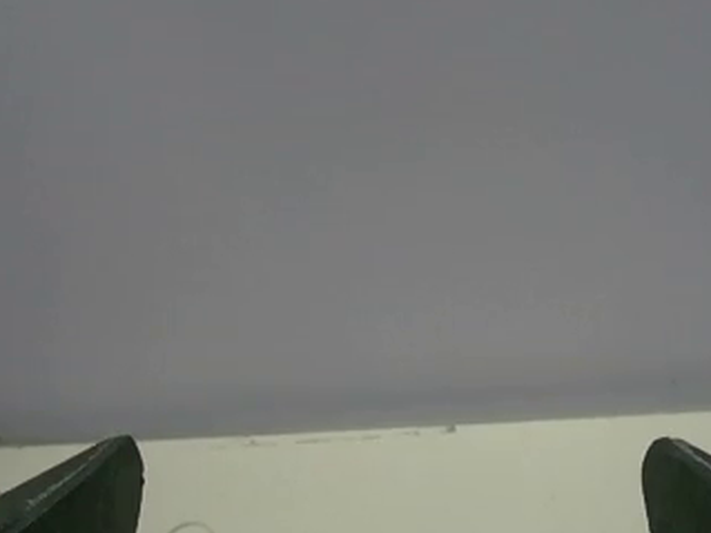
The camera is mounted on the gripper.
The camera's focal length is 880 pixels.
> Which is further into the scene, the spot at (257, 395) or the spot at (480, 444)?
spot at (257, 395)
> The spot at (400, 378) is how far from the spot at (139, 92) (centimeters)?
39.6
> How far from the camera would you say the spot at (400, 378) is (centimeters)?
96.0
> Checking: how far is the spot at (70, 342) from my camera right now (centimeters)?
105.6
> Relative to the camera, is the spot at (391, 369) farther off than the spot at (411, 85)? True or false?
true
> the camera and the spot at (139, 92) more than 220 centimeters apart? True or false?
false
